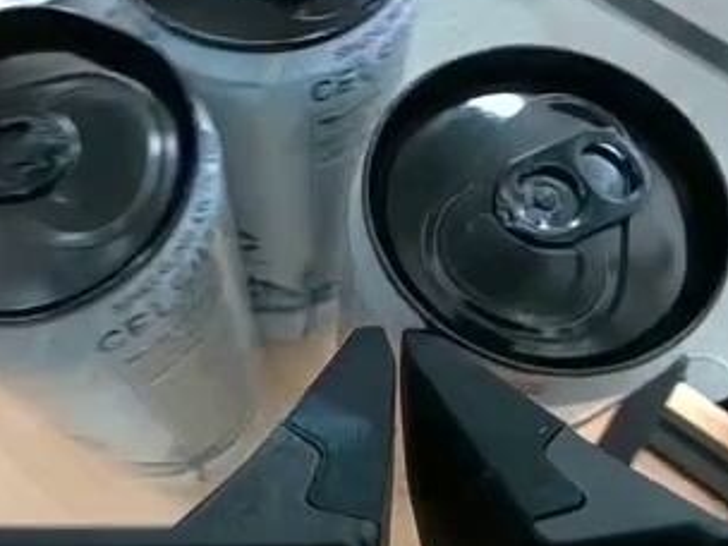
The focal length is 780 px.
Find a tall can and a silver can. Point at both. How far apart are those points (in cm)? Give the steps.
Tall can: at (32, 207), depth ≈ 11.0 cm
Silver can: at (542, 231), depth ≈ 11.9 cm
Offset in the image plane ≈ 7.5 cm
Depth offset = 11.9 − 11.0 = 0.9 cm
Total distance = √(offset in the image plane² + depth offset²) = √(7.5² + 0.9²) = 7.6 cm
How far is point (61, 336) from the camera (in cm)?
10.7
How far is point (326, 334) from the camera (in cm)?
26.1
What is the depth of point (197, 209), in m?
0.11
